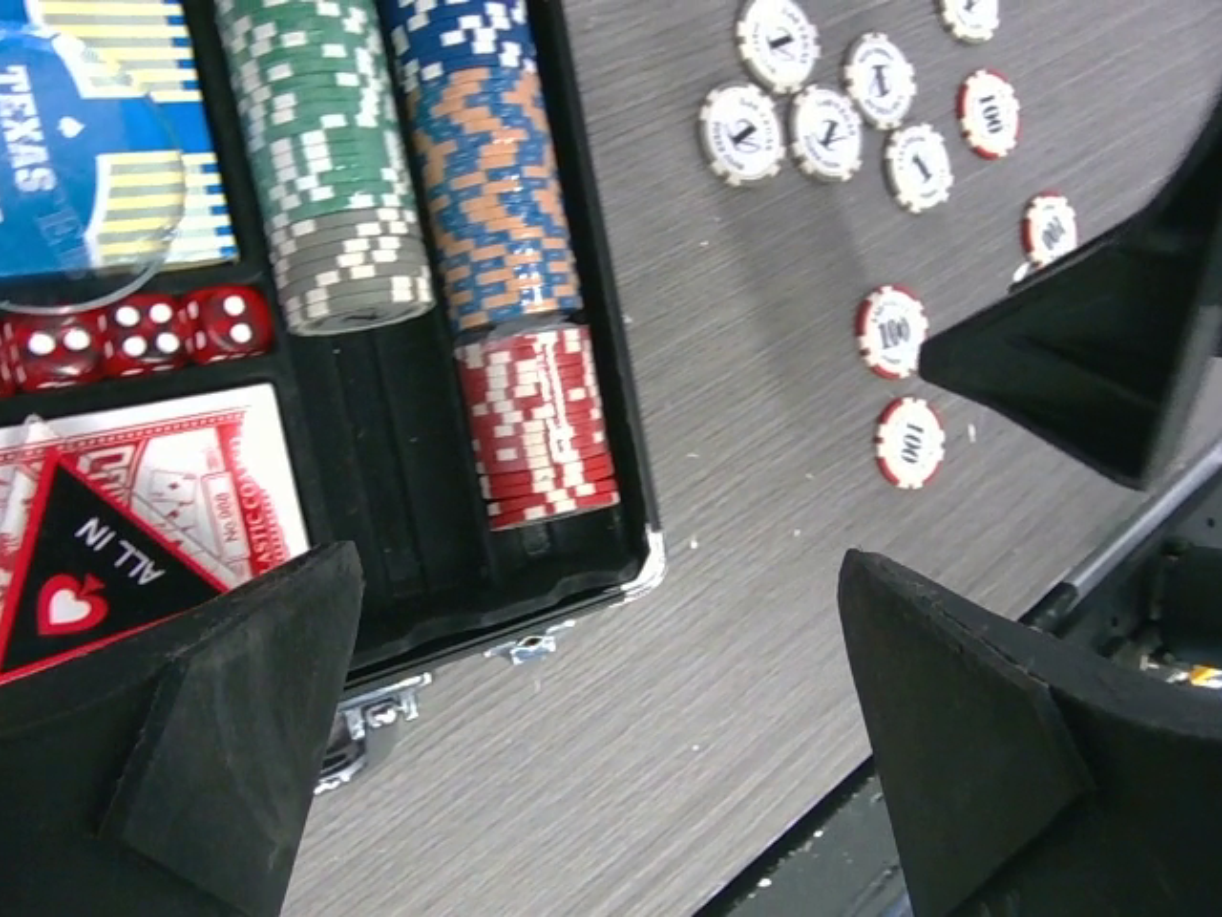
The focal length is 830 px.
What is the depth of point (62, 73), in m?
0.188
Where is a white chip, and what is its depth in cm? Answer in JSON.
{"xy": [877, 75], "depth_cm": 34.5}
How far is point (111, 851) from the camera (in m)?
0.075
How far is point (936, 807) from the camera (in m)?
0.104
